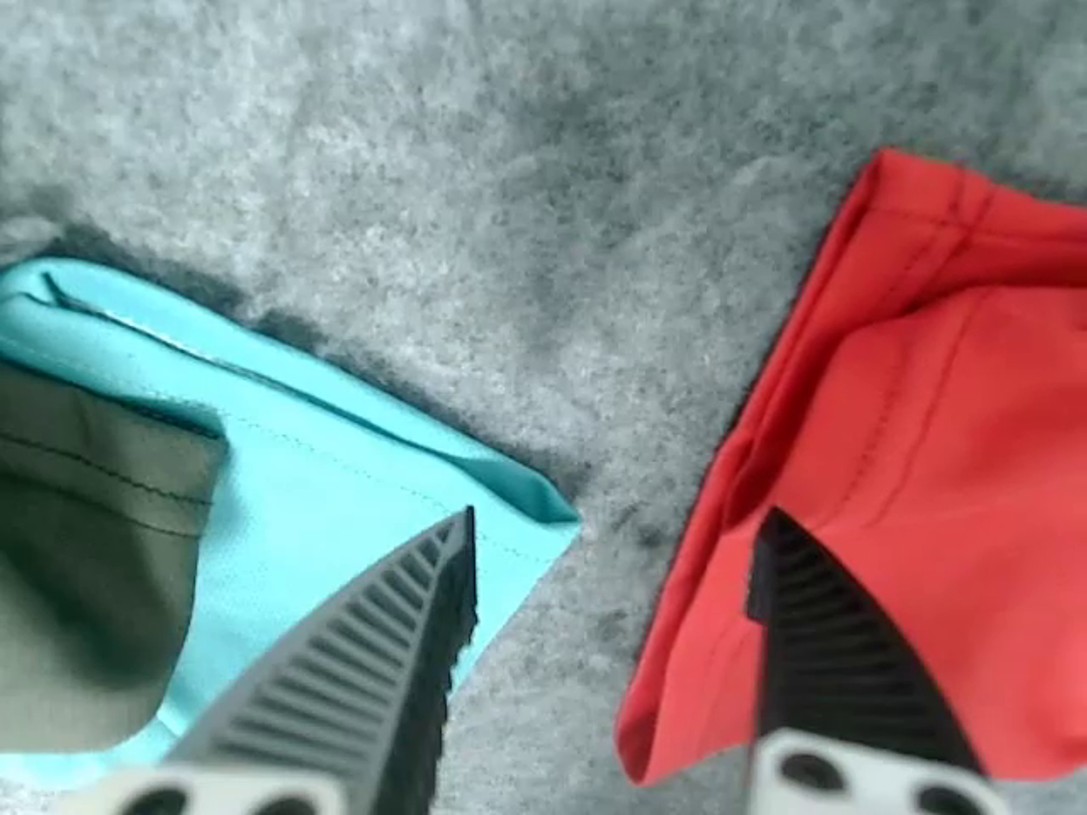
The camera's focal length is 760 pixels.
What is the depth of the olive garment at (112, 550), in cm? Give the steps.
Real size ≈ 6.0 cm
Edges: (112, 399), (112, 744)
Size in pixels = 744 − 399 = 345 px
Distance from the camera = focal length × real size / size in pixels = 760 × 6.0 / 345 = 13.2 cm
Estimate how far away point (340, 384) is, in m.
0.137
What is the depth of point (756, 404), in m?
0.148
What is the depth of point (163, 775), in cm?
7.3
